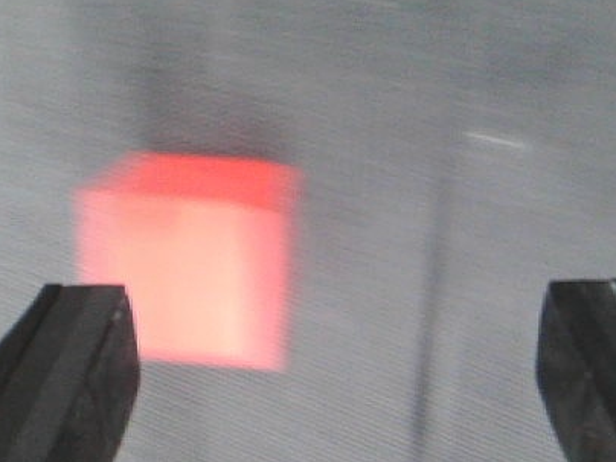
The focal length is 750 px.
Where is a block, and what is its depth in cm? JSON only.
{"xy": [192, 261], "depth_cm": 14.4}
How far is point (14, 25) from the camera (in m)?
0.169
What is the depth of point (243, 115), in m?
0.171
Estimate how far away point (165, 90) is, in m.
0.171
